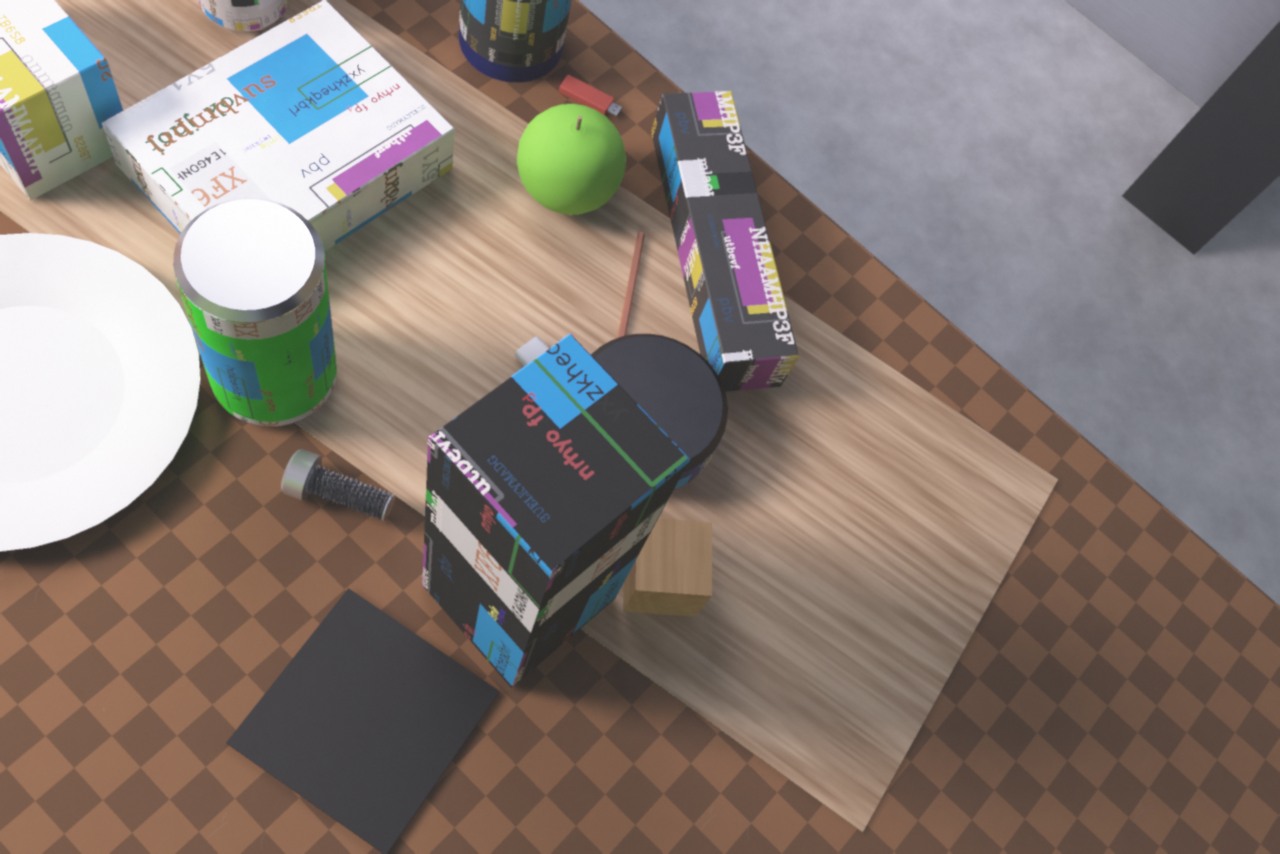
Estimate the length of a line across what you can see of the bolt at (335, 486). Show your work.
Actual size ≈ 5.6 cm
Endpoints: (286, 468), (391, 508)
Size in the image = √((391 − 286)² + (508 − 468)²) = 112 px
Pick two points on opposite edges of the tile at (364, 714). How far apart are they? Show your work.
Actual size ≈ 9.2 cm
Endpoints: (306, 799), (419, 636)
Size in the image = √((419 − 306)² + (799 − 636)²) = 198 px
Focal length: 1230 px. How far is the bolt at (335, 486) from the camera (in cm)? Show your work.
Depth = focal length × actual size / size in the image = 1230 × 5.6 / 112 = 61.5 cm
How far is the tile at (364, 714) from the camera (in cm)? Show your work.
Depth = focal length × actual size / size in the image = 1230 × 9.2 / 198 = 57.2 cm
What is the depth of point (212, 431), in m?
0.650
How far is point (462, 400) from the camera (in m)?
0.680
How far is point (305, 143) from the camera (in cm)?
68.4
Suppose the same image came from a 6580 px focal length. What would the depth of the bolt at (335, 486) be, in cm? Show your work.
Depth = focal length × actual size / size in the image = 6580 × 5.6 / 112 = 329.0 cm
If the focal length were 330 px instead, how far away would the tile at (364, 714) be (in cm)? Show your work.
Depth = focal length × actual size / size in the image = 330 × 9.2 / 198 = 15.3 cm
